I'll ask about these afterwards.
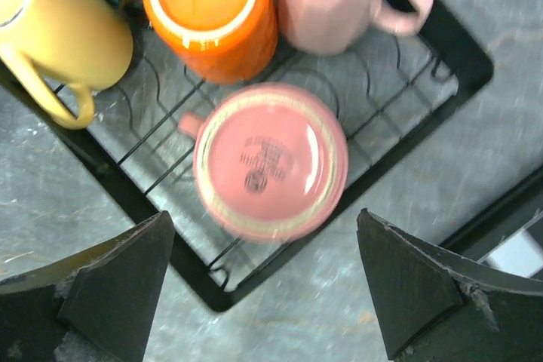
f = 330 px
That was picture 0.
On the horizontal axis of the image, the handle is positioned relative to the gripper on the left.
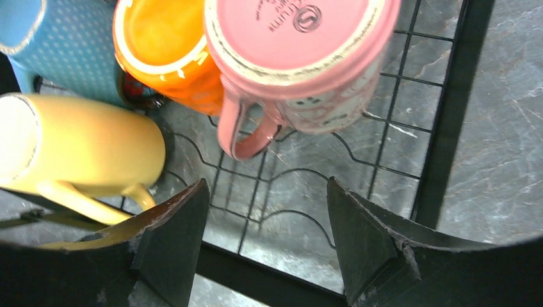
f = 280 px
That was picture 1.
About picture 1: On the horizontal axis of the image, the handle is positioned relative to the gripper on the left.
